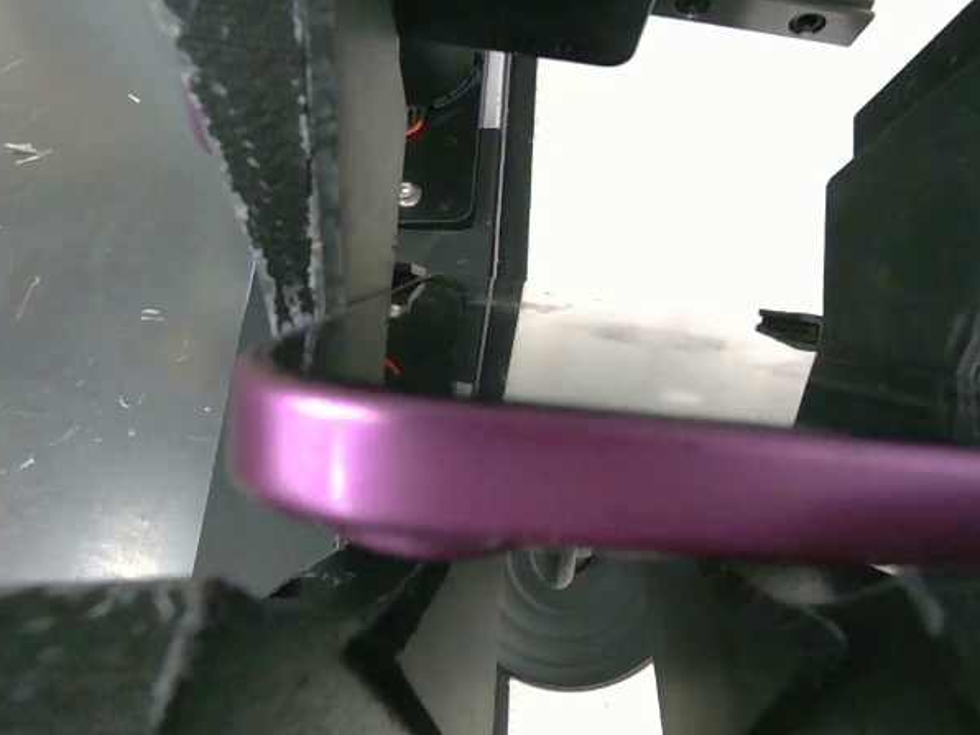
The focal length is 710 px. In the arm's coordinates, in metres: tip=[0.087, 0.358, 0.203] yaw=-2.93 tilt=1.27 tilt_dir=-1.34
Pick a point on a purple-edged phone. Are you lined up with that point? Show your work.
Purple-edged phone: pixel (645, 448)
Going straight down, the gripper lands at: (591, 541)
Error right in the picture ~ 0.010 m
Error up in the picture ~ -0.028 m (as if seen from straight overhead; perspective puts the point's pixel above the landing spot)
Picture right, in the arm's axes = (cos(yaw), sin(yaw)) = (cos(-2.93), sin(-2.93)) = (-0.978, -0.210)
Picture up, in the arm's axes = (-sin(yaw), cos(yaw)) = (0.210, -0.978)
Move = error right * picture right + error up * picture up = 0.010 * (-0.978, -0.210) + (-0.028) * (0.210, -0.978) = (-0.016, 0.025) m
Goal = tip + move = (0.087, 0.358) + (-0.016, 0.025) = (0.071, 0.383) m
Distance to move = sqrt((-0.016)**2 + 0.025**2) = 0.030 m
Lined up (within 0.02 m)? 0.030 >= 0.02, so no
